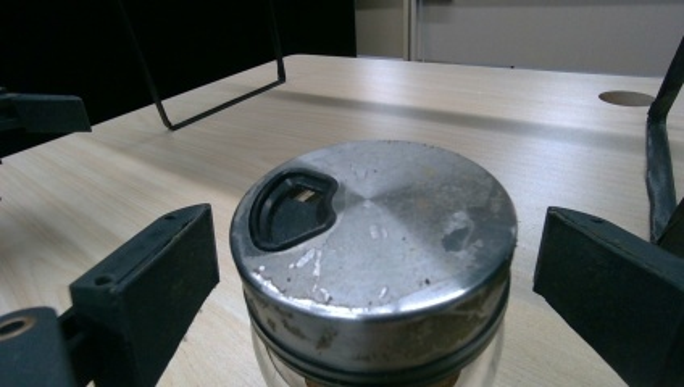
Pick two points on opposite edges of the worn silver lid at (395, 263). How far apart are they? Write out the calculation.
Physical span ≈ 4.5 cm
Opposite edges: (236, 263), (510, 263)
Apparent span = 510 - 236 = 274 px
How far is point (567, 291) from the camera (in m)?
0.08
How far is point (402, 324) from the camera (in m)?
0.05
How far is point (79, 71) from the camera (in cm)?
104.6
